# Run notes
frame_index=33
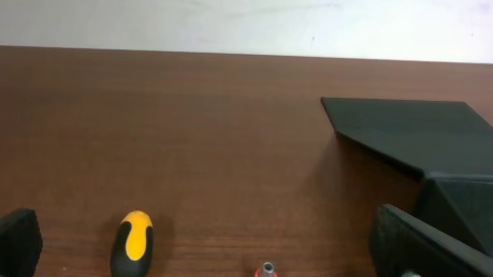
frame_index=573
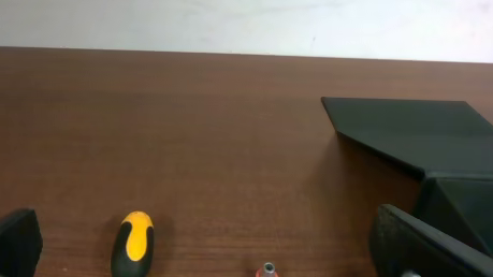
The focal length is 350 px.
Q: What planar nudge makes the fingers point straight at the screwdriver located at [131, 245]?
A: Left 54 millimeters, down 130 millimeters
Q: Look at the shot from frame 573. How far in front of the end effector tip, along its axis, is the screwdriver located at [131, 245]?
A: 107 millimeters
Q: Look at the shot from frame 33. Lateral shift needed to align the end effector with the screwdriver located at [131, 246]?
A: Left 54 millimeters
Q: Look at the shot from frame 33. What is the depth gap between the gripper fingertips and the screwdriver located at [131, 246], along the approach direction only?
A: 106 millimeters
